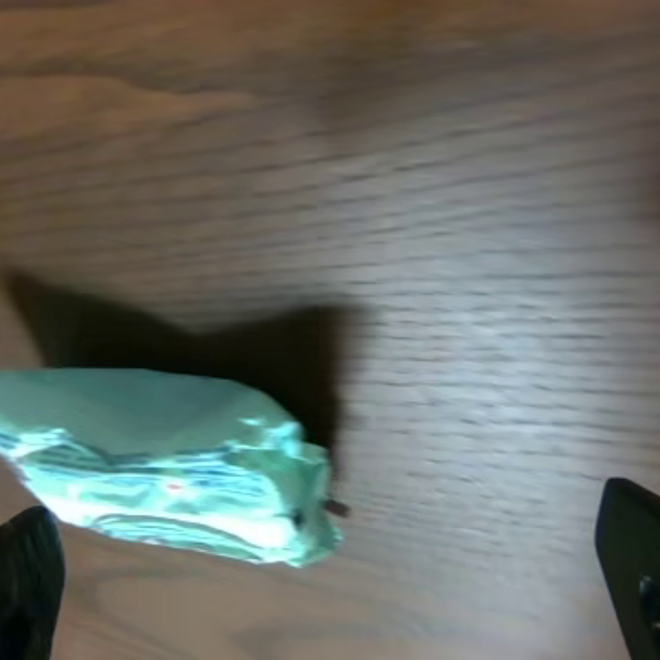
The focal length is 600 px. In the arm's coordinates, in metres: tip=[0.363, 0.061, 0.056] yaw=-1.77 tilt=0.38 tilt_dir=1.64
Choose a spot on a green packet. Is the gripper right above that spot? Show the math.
Green packet: pixel (164, 459)
Going straight down, the gripper lands at: (410, 339)
Error right in the image ≈ -0.053 m
Error up in the image ≈ -0.027 m
Image right, in the arm's axes = (cos(yaw), sin(yaw)) = (cos(-1.77), sin(-1.77)) = (-0.198, -0.980)
Image up, in the arm's axes = (-sin(yaw), cos(yaw)) = (0.980, -0.198)
Move = error right × image right + error up × image up = -0.053 × (-0.198, -0.980) + (-0.027) × (0.980, -0.198) = (-0.016, 0.057) m
Goal = tip + move = (0.363, 0.061) + (-0.016, 0.057) = (0.347, 0.118) m
Length of the move = √((-0.016)² + 0.057²) = 0.059 m
Lined up (within 0.02 m)? 0.059 ≥ 0.02, so no
